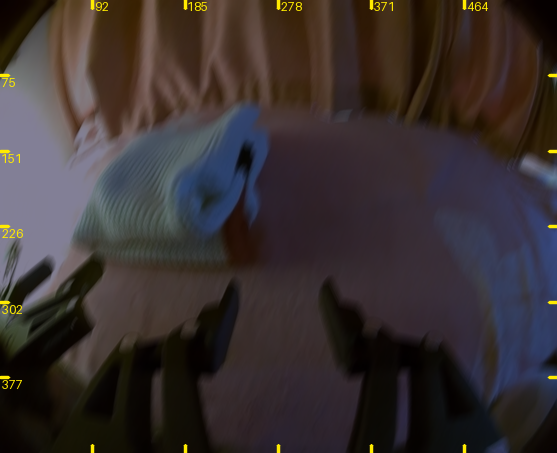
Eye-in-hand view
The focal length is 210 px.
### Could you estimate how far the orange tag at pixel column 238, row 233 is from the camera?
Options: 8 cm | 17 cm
17 cm

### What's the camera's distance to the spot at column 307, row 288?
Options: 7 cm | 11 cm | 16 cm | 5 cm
16 cm

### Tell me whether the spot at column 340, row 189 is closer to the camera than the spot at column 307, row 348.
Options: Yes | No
No

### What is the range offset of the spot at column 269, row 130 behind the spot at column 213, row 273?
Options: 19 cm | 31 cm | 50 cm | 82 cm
19 cm

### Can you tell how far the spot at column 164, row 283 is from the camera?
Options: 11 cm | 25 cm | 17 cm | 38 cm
17 cm

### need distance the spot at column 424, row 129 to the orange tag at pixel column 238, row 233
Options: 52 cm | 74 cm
52 cm

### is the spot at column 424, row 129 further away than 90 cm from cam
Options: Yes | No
No

